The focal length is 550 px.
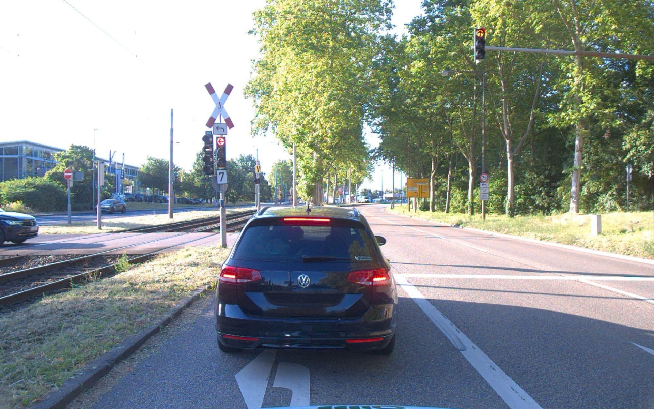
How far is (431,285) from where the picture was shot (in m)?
10.3

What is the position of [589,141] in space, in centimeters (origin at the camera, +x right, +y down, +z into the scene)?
(1496, -331, 3207)

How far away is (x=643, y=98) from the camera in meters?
34.9

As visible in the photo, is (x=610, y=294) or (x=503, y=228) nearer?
(x=610, y=294)

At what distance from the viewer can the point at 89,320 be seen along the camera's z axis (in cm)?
636

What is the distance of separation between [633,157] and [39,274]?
28.0m

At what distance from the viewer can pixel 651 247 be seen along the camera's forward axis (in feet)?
51.4

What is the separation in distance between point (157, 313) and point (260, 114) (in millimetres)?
56204

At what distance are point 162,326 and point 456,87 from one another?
47.1 m

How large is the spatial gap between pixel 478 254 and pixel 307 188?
976 inches

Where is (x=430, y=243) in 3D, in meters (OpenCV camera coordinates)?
(3.80, 1.55, 21.31)

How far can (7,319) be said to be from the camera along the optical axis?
671 cm

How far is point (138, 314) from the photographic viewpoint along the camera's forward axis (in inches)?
266

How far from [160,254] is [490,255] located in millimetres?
9634

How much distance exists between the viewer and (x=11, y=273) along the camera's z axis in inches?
484

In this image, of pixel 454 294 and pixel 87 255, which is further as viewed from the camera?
pixel 87 255

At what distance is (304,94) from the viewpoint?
3655 cm

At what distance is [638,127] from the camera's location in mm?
35101

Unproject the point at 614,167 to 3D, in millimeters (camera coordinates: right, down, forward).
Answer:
(20496, -2315, 39915)

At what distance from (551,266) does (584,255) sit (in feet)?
13.8

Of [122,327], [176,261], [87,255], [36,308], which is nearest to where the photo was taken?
[122,327]

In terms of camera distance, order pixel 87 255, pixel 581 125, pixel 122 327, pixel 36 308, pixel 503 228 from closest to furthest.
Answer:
pixel 122 327 → pixel 36 308 → pixel 87 255 → pixel 503 228 → pixel 581 125

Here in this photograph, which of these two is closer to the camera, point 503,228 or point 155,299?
point 155,299
